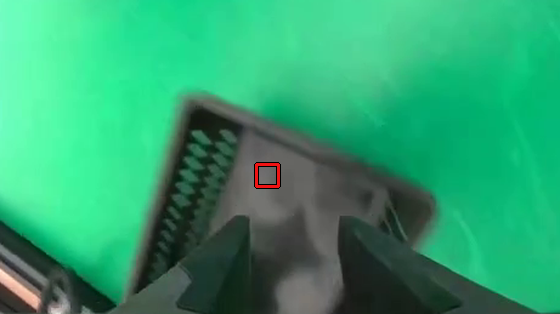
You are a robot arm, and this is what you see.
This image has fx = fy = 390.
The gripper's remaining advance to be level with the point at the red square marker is 10.3 centimetres.
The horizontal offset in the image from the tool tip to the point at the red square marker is 0.5 centimetres to the left.
